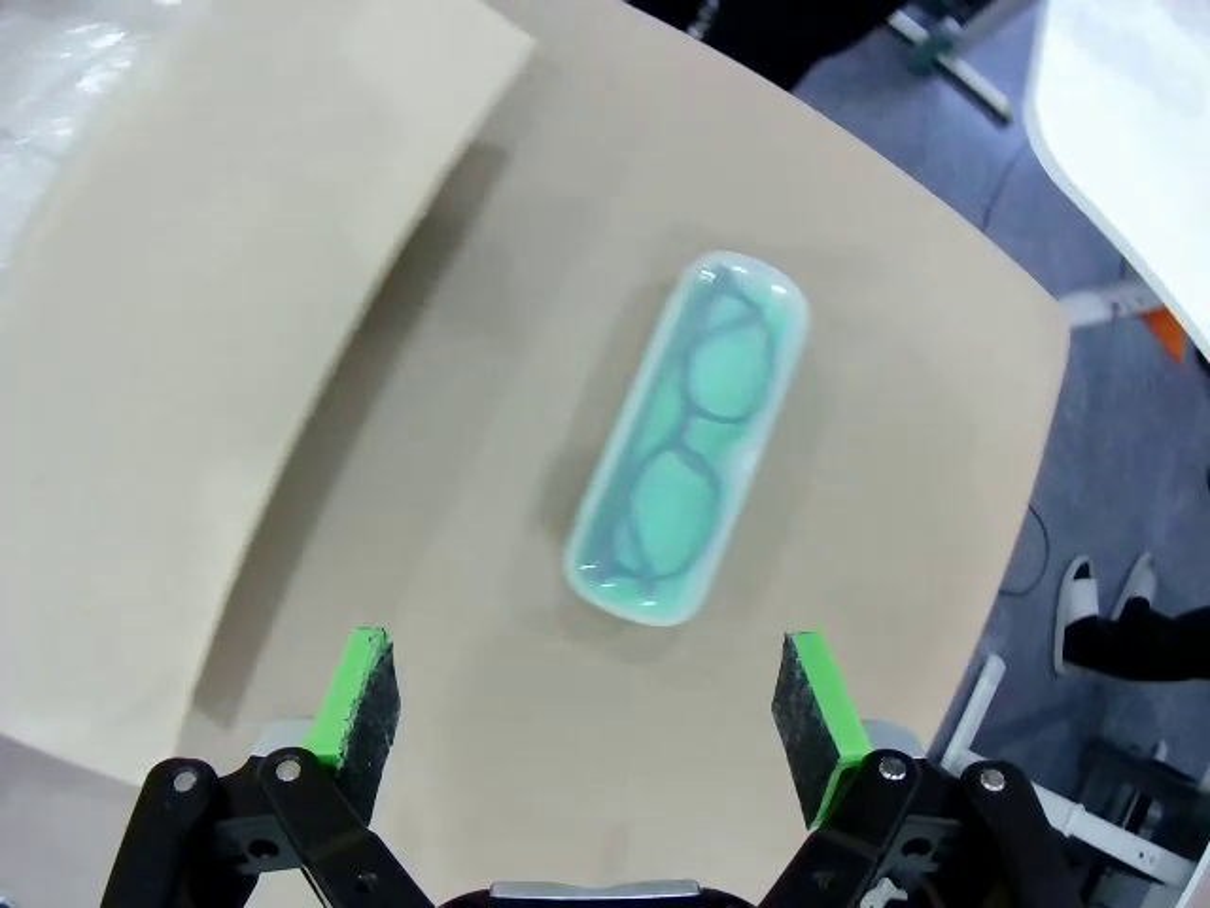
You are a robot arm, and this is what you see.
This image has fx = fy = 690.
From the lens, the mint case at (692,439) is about 29.9 centimetres away.
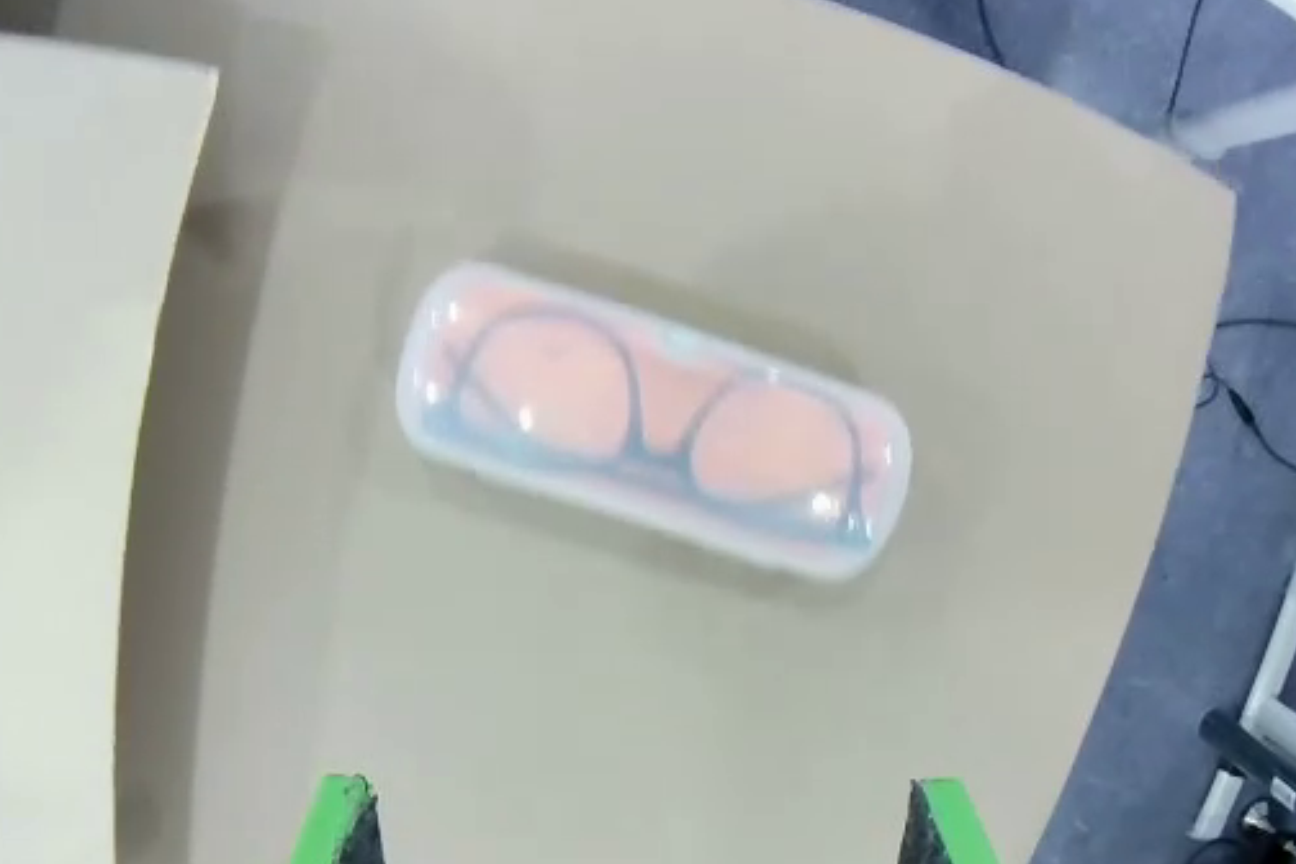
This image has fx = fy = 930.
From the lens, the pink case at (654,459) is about 29.9 centimetres away.
